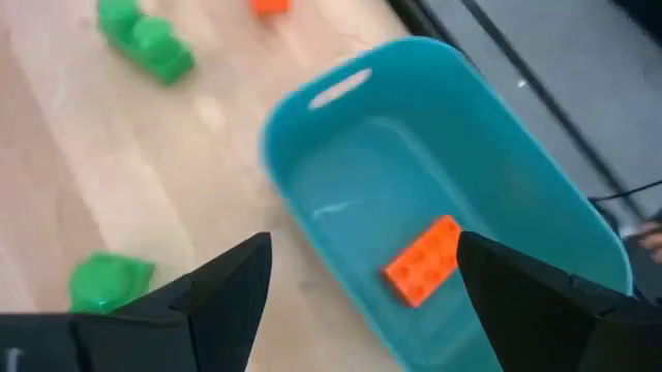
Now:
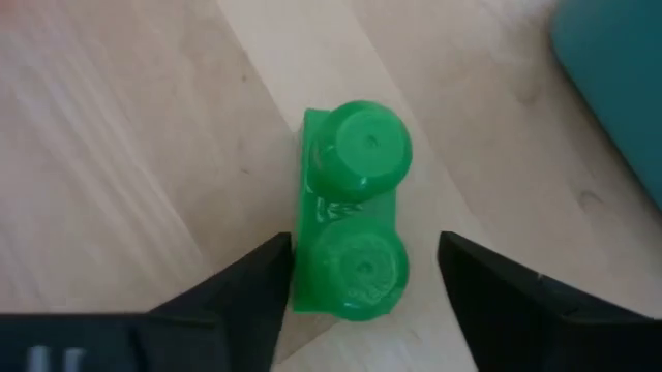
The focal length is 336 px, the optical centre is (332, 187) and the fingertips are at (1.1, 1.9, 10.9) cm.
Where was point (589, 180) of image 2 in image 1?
[309, 274]
